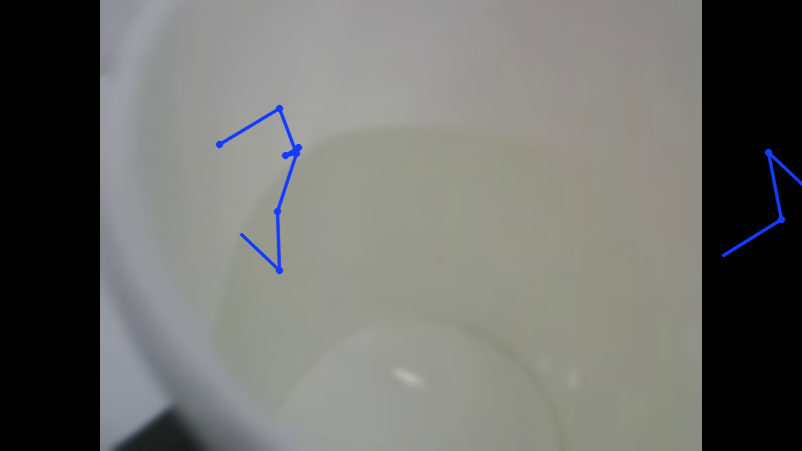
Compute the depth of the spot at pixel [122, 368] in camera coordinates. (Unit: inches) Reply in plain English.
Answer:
Estimated at 11.2 inches.
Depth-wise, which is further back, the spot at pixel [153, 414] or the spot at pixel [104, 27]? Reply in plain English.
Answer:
The spot at pixel [104, 27] is farther.
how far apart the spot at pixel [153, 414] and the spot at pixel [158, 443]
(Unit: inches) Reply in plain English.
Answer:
About 7.9 inches apart.
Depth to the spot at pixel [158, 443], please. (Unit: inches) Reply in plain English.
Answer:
Roughly 3.3 inches from the viewpoint.
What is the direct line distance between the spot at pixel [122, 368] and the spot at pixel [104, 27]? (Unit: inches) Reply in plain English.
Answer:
I get 12.1 inches.
